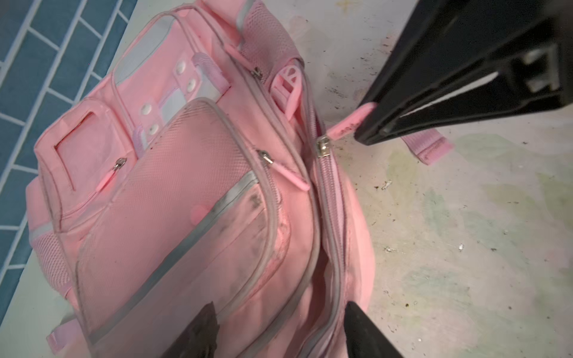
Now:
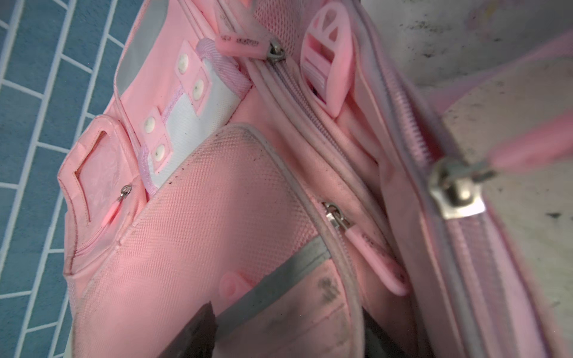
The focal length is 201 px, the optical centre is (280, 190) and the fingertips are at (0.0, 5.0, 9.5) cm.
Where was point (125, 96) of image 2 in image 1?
[122, 86]
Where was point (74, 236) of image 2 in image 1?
[57, 203]
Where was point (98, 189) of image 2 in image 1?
[83, 163]
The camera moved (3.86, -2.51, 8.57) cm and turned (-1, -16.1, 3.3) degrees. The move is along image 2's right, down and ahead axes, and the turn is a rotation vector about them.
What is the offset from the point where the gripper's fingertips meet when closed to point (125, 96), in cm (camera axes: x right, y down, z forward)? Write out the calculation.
In image 1: (122, 86)
Lens distortion: small
Without the rotation = (122, 86) rotated by (1, 16.1, -3.3) degrees = (193, 105)
Disparity in x = 193 − 125 = 68 px
Pixels from centre = 193 − 280 = -87 px
Depth = (focal length × move right − pixels from centre × move ahead) ÷ disparity = (201 × 3.86 − (-87) × 8.57) ÷ 68 = (775.86 − (-745.59)) ÷ 68 = 1521.45 ÷ 68 = 22.4 cm
Right of the camera ≈ -17.3 cm
Down from the camera ≈ -9.9 cm
Offset = (right, down, depth) − fingertips = (-17.3, -9.9, 22.4) − (0.0, 5.0, 9.5) = (-17.3, -14.9, 12.9) cm
Between the fingers? no
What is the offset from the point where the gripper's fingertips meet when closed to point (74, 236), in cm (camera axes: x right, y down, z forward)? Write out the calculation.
In image 1: (57, 203)
Lens distortion: small
Without the rotation = (57, 203) rotated by (1, 16.1, -3.3) degrees = (156, 206)
Disparity in x = 156 − 74 = 82 px
Pixels from centre = 156 − 280 = -124 px
Depth = (focal length × move right − pixels from centre × move ahead) ÷ disparity = (201 × 3.86 − (-124) × 8.57) ÷ 82 = (775.86 − (-1062.68)) ÷ 82 = 1838.54 ÷ 82 = 22.4 cm
Right of the camera ≈ -23.1 cm
Down from the camera ≈ 4.7 cm
Offset = (right, down, depth) − fingertips = (-23.1, 4.7, 22.4) − (0.0, 5.0, 9.5) = (-23.1, -0.3, 12.9) cm
Between the fingers? no
